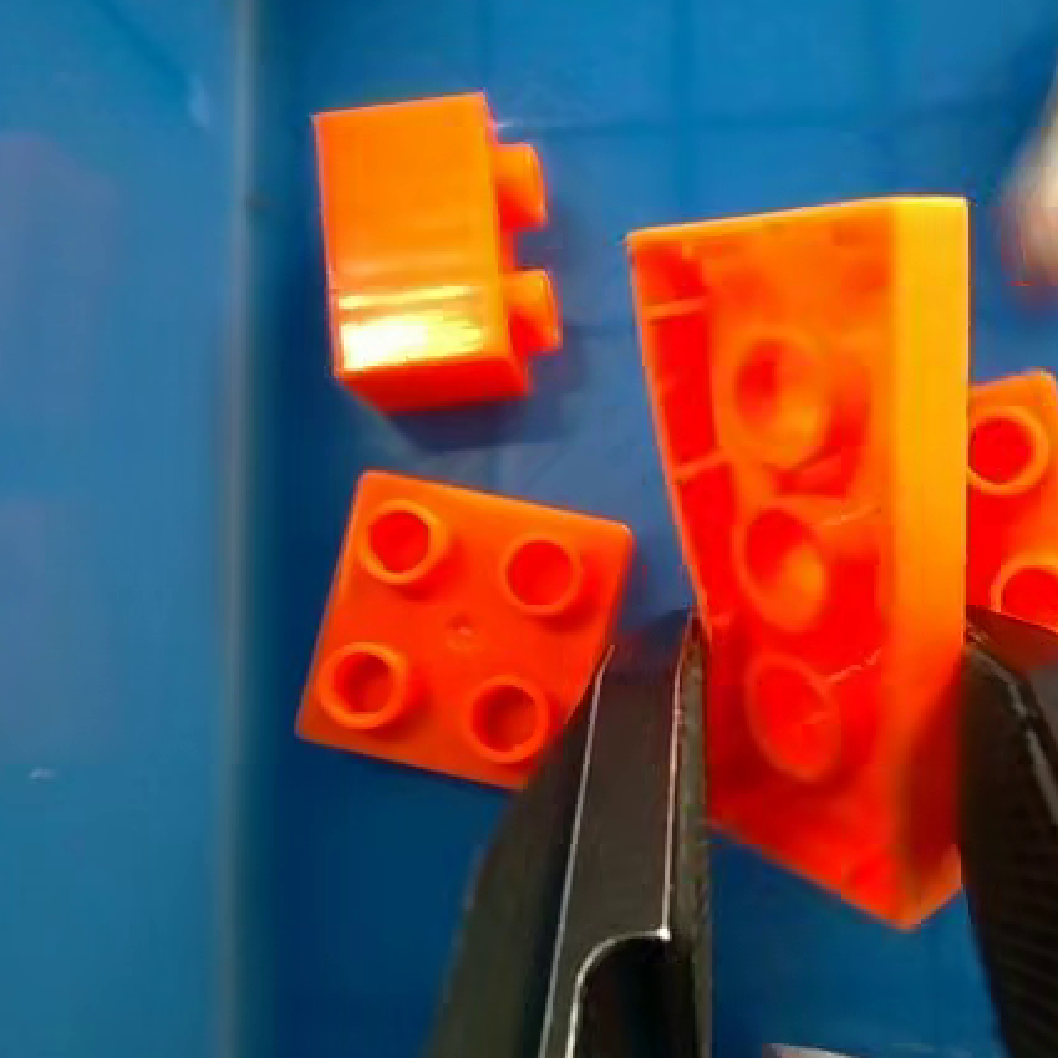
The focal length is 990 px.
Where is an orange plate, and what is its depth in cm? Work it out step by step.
Pixel: (469, 616)
Edge pixels: (433, 768), (497, 499)
Size in pixels = √((497 − 433)² + (768 − 499)²) = 277 px
Real size ≈ 3.0 cm
Depth = focal length × real size ÷ size in pixels = 990 × 3.0 ÷ 277 = 10.7 cm
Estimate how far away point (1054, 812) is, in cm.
6.6
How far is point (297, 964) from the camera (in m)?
0.11
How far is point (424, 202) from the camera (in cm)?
11.0
